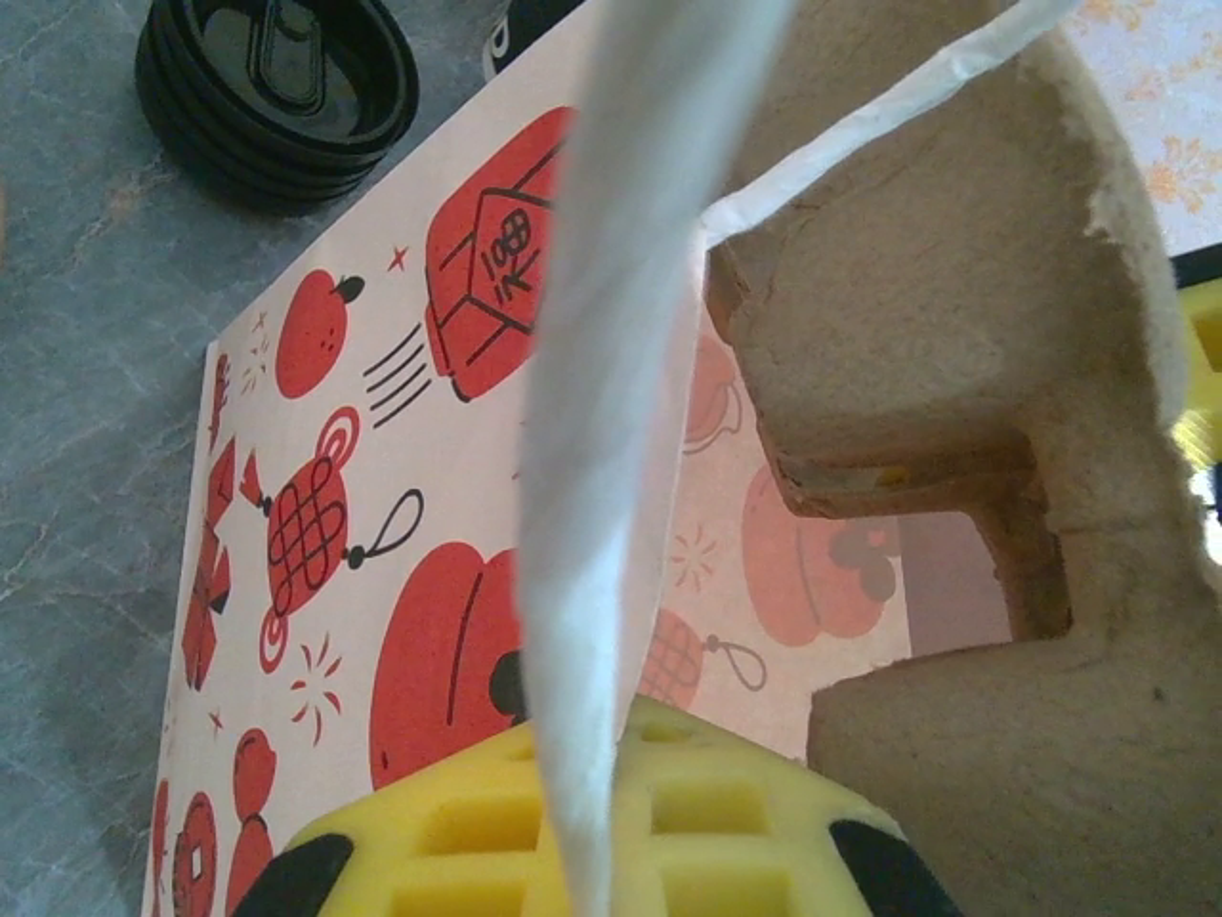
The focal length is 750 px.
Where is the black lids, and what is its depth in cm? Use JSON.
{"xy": [277, 86], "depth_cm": 27.7}
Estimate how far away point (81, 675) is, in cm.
24.6
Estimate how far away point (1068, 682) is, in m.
0.078
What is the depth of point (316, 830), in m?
0.063
